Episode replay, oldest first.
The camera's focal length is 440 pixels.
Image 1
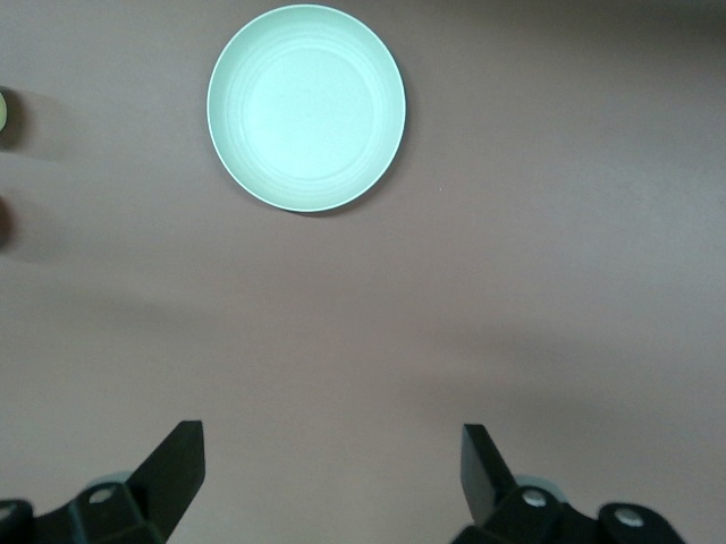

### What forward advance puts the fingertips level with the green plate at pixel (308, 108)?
about 38.1 cm

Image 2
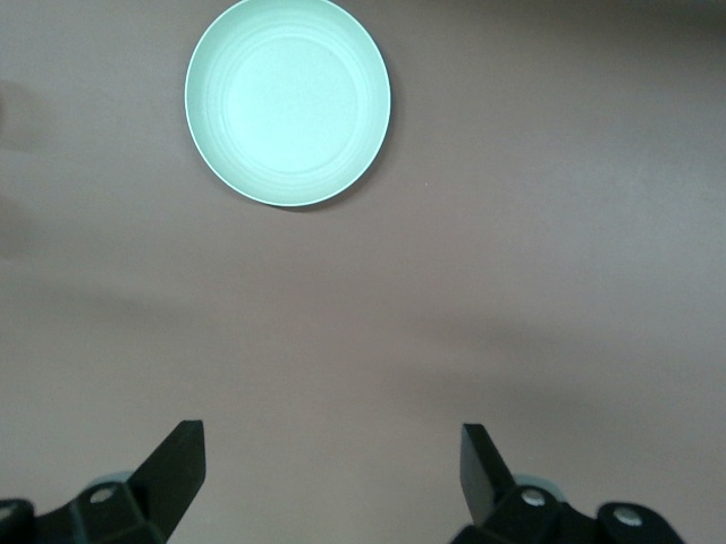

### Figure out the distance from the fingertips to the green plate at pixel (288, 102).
about 43.2 cm

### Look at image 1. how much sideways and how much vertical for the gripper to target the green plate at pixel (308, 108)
left by 5.4 cm, up by 21.3 cm

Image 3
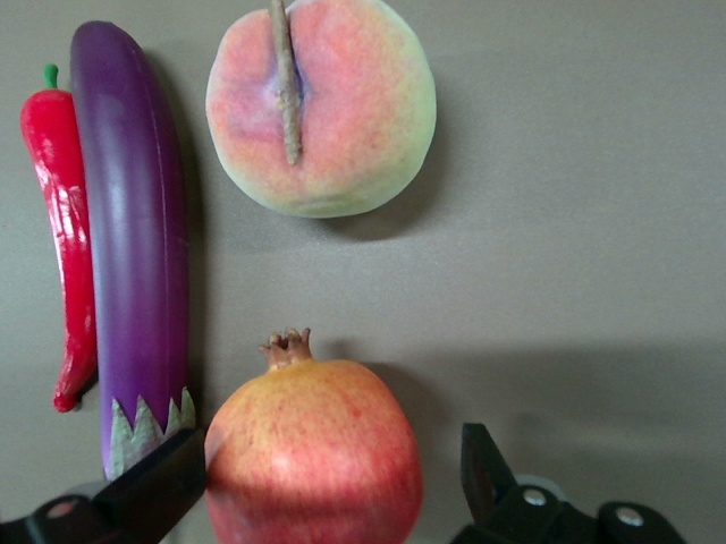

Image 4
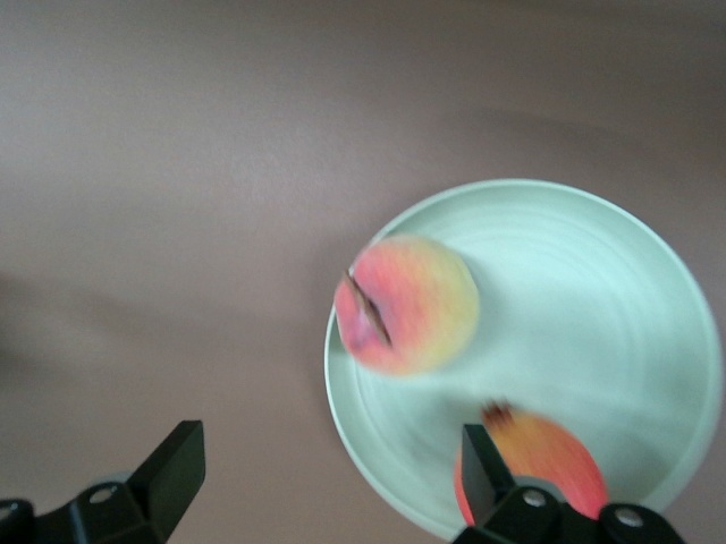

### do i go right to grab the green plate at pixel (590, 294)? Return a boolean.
true

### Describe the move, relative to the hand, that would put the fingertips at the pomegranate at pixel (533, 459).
right by 10.1 cm, down by 4.7 cm, forward by 6.3 cm

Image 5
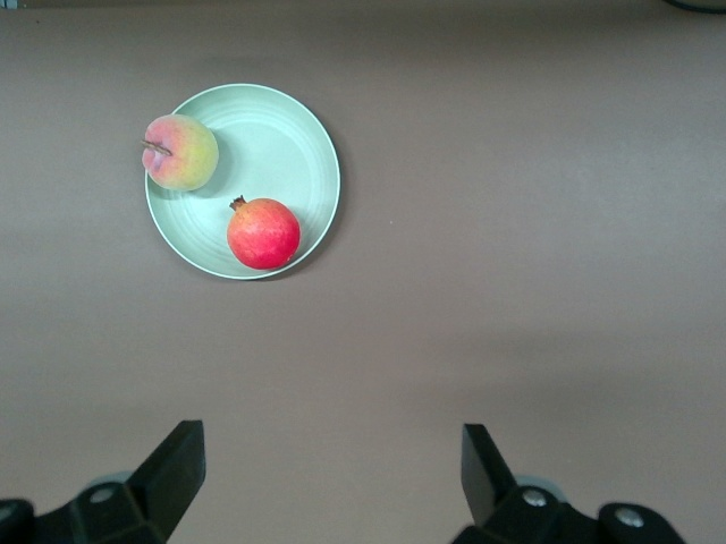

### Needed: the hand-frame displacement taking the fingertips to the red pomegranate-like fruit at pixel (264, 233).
left by 9.5 cm, up by 6.6 cm, forward by 31.8 cm

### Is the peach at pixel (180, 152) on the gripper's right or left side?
left

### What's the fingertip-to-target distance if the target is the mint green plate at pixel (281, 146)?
about 43.7 cm

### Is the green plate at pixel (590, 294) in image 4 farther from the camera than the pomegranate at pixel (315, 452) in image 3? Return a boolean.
true

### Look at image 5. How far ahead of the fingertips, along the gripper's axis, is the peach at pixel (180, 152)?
about 32.0 cm

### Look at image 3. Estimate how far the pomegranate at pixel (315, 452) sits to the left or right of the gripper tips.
left by 0.5 cm

